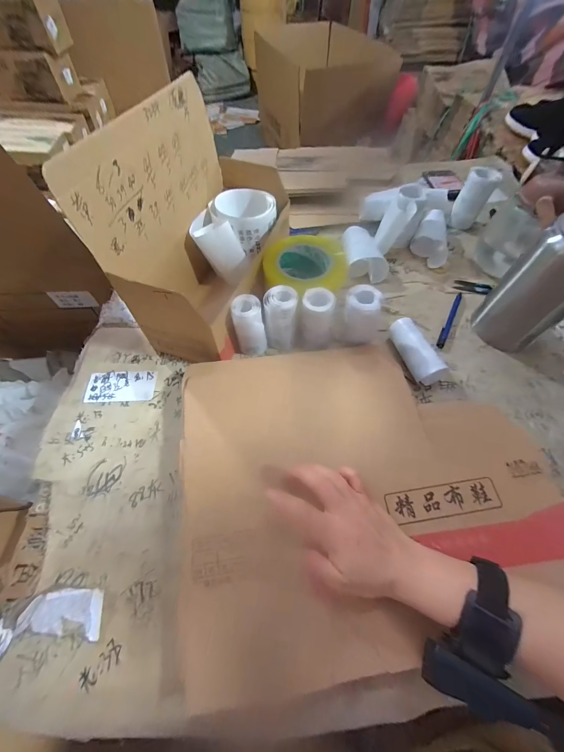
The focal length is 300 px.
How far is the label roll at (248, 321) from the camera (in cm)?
42.7
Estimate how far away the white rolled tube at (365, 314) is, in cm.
42.3
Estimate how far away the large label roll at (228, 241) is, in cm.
50.1
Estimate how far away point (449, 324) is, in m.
0.487
